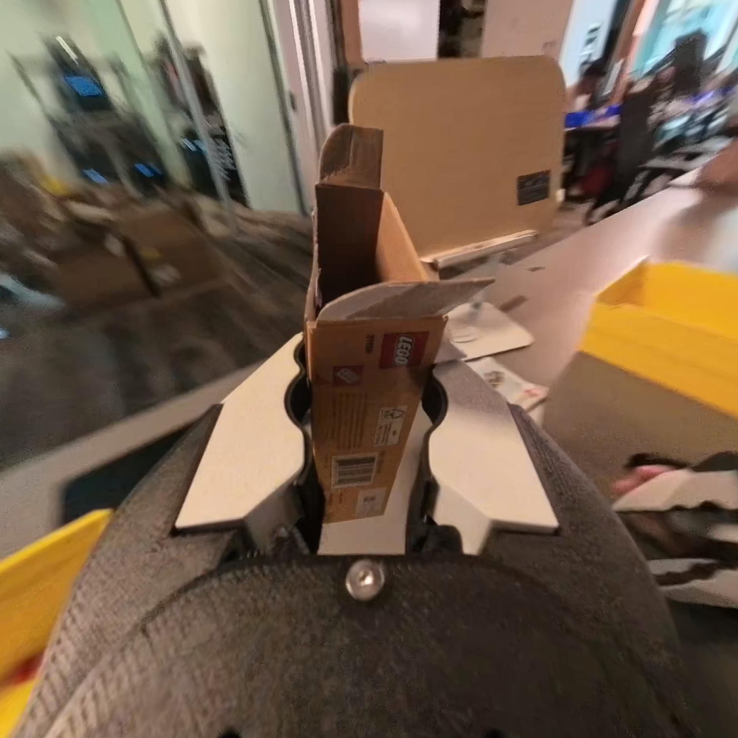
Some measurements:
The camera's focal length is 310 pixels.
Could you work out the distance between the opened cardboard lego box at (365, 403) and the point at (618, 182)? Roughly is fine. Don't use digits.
two hundred forty-nine centimetres

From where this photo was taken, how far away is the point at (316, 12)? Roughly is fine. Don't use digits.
two hundred sixty-seven centimetres

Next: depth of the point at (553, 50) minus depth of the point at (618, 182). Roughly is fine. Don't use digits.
two hundred eighty-three centimetres

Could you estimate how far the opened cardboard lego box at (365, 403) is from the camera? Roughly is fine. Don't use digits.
twelve centimetres

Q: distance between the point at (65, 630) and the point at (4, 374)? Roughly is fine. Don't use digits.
two hundred sixty-six centimetres

